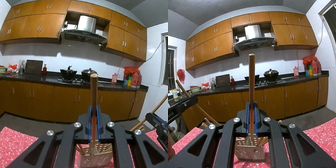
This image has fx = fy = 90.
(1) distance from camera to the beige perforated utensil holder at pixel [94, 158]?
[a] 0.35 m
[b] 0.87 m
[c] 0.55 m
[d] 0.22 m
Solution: d
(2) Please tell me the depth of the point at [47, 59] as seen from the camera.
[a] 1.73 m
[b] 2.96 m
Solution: a
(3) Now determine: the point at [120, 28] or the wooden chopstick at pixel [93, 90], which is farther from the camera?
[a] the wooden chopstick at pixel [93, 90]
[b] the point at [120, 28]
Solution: b
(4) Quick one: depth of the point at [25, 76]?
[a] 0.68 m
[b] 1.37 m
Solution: b
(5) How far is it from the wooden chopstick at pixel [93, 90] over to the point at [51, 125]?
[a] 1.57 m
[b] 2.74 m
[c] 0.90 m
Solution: a
